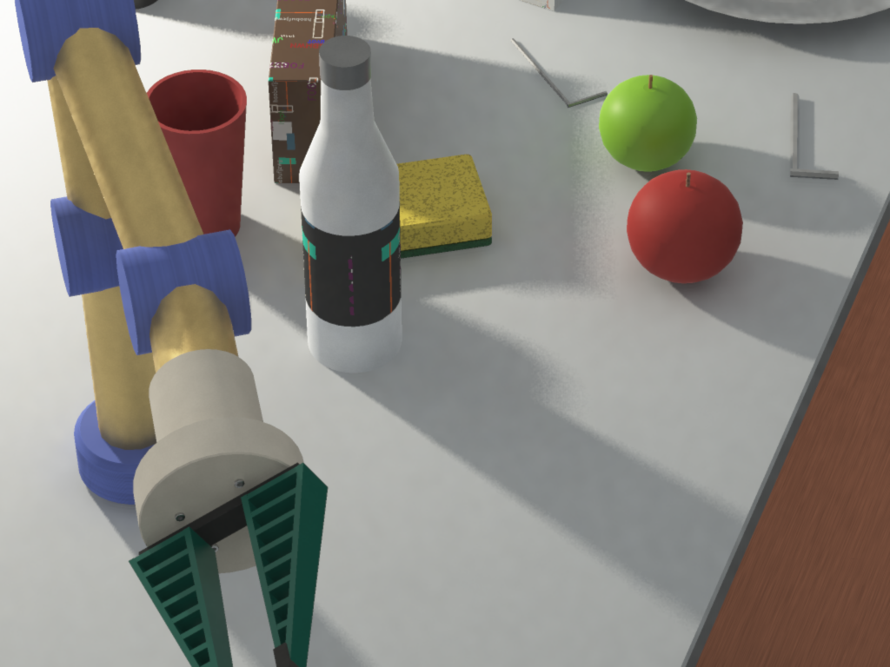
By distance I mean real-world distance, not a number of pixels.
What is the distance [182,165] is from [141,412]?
0.211 metres

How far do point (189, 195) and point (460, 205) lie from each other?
0.177 meters

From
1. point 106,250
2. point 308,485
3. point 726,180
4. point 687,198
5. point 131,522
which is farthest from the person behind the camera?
point 726,180

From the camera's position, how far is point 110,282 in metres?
1.521

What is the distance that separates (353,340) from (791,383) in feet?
0.904

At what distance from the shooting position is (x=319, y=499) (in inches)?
50.81

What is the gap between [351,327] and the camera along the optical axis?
5.548ft

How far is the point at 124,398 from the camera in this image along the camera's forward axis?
159.1 centimetres

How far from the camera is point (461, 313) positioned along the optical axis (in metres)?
1.757

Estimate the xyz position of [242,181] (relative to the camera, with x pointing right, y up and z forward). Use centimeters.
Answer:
(-13.3, 10.0, 178.8)

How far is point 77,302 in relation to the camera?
1.766 metres

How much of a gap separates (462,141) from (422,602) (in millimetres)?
419

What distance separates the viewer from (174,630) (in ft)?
4.164

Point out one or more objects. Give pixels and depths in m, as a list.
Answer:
- hex key [553,85]: 1.924 m
- bottle [350,221]: 1.631 m

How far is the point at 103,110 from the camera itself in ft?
4.755

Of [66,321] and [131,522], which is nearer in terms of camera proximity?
[131,522]

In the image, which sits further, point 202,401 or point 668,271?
point 668,271

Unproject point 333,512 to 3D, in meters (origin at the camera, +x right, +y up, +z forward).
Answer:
(-0.067, -0.107, 1.631)
